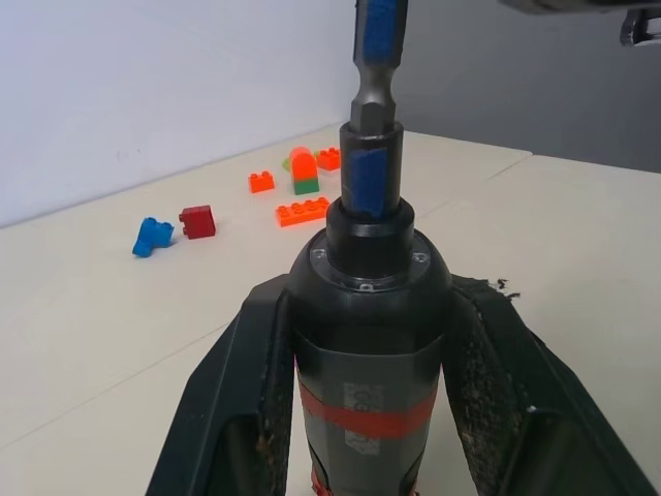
Which has the larger distance to the camera, the point at 376,475 or the point at 315,182? My answer is the point at 315,182.
I'd like to know which is nearer the camera: the screwdriver at pixel 370,341 or the point at 319,440. the screwdriver at pixel 370,341
Between the point at 346,249 and the point at 134,241, which is at greater depth? The point at 134,241 lies farther out.
Camera distance of the point at 398,439, in m? Its depth is about 0.09 meters.
depth of the point at 245,326
Report lengths in m. Roughly 0.07 meters from the viewpoint.
Estimate how far the screwdriver at pixel 370,341 lies from the point at 376,475 in the physical scene. Report lengths in m. About 0.04 meters, straight-line.
Estimate the distance that separates the point at 319,440 and the point at 245,326. Report lengths in m. They're about 0.04 meters apart.
